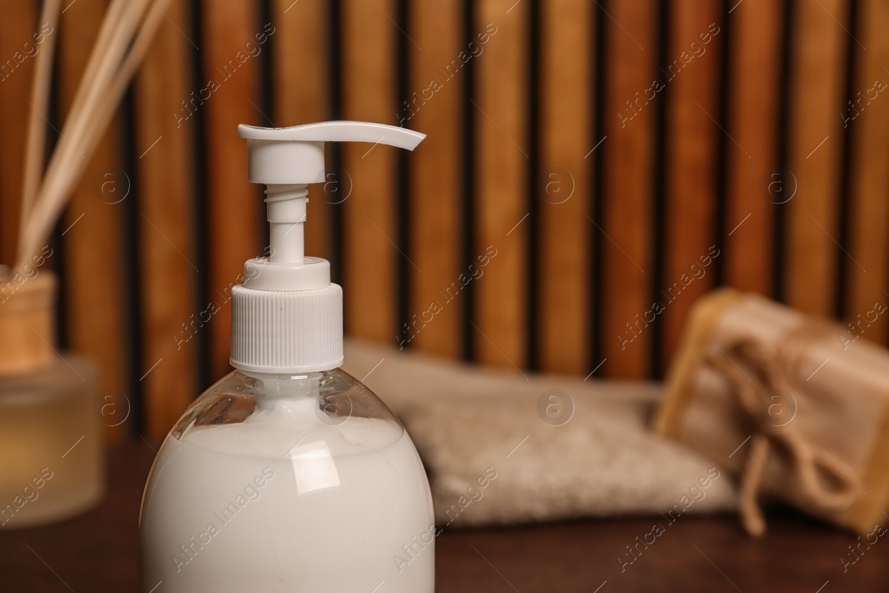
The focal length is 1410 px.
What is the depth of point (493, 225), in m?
0.75
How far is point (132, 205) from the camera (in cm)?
72.4
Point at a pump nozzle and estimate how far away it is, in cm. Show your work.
Position in the image: (289, 277)
Edges: (275, 373), (315, 124)
Size in pixels = sqrt((315 - 275)^2 + (373 - 124)^2) = 252 px
True size ≈ 6.6 cm
Depth = focal length * true size / size in pixels = 1410 * 6.6 / 252 = 36.9 cm
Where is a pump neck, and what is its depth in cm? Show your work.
Position in the image: (286, 222)
Edges: (286, 184), (286, 262)
Size in pixels = 262 - 184 = 78 px
True size ≈ 2.0 cm
Depth = focal length * true size / size in pixels = 1410 * 2.0 / 78 = 36.2 cm
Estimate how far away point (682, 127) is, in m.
0.74
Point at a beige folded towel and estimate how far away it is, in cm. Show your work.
Position in the image: (533, 452)
Edges: (344, 366), (733, 497)
Size in pixels = sqrt((733 - 344)^2 + (497 - 366)^2) = 410 px
True size ≈ 17.3 cm
Depth = focal length * true size / size in pixels = 1410 * 17.3 / 410 = 59.5 cm
